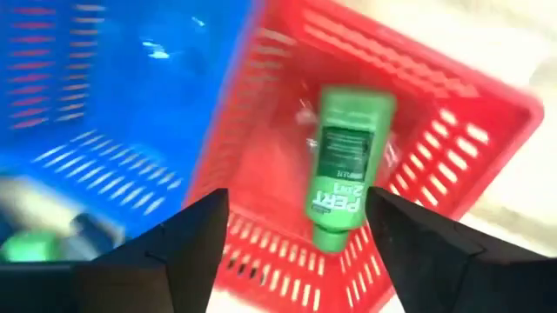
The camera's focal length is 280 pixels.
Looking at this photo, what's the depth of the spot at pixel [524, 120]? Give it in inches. 4.1
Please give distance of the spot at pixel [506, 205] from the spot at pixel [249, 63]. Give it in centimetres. 17.5
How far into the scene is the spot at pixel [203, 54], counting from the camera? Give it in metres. 0.170
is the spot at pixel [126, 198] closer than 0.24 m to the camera yes
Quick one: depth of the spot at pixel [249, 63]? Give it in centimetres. 11.5
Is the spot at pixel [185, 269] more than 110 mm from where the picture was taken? no
